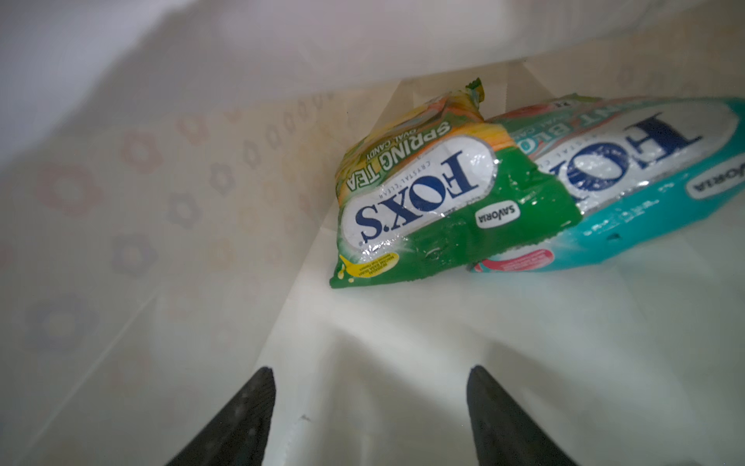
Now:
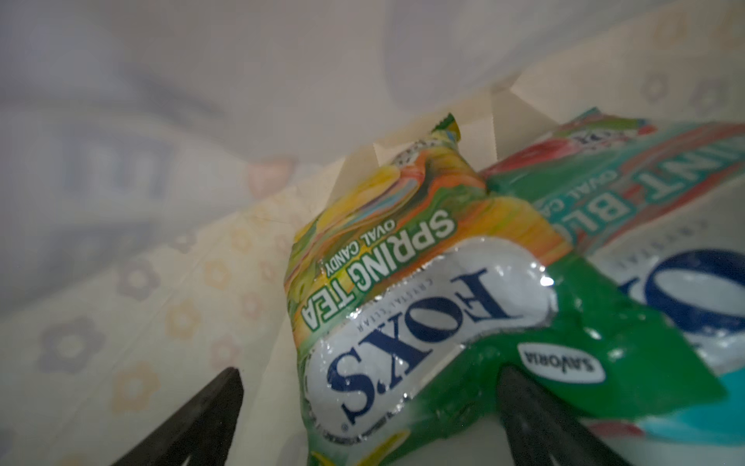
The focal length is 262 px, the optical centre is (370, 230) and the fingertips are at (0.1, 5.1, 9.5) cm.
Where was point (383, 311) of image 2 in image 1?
[396, 186]
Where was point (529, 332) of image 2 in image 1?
[481, 200]
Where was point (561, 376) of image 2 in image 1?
[498, 223]
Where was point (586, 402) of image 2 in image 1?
[509, 235]
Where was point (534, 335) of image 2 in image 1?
[484, 201]
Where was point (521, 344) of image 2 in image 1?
[477, 212]
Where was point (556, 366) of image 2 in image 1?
[496, 217]
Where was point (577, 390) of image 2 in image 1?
[505, 227]
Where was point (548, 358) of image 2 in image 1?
[491, 214]
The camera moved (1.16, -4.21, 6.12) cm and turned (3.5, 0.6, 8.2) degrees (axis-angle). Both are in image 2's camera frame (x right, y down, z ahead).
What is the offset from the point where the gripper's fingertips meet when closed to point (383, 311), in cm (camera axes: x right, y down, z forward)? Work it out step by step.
Same point in image 1: (396, 186)
Lens distortion: small, but non-square pixels can throw off triangulation
Estimated depth ≈ 10.5 cm
Right of the camera = (x − centre x) × depth ÷ focal length = (383 − 370) × 10.5 ÷ 262 = 0.5 cm
Down from the camera = (y − centre y) × depth ÷ focal length = (311 − 230) × 10.5 ÷ 262 = 3.2 cm
Offset = (right, down, depth) − fingertips = (0.5, 3.2, 10.5) − (0.1, 5.1, 9.5) = (0.4, -1.9, 1.0) cm
Between the fingers? no
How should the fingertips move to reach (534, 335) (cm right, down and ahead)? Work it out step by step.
Same point in image 1: (484, 201)
Lens distortion: small, but non-square pixels can throw off triangulation
Estimated depth ≈ 8.4 cm
Right of the camera ≈ 5.3 cm
Down from the camera ≈ 3.2 cm
Offset = (right, down, depth) − fingertips = (5.3, 3.2, 8.4) − (0.1, 5.1, 9.5) = (5.2, -1.9, -1.1) cm
Between the fingers? no
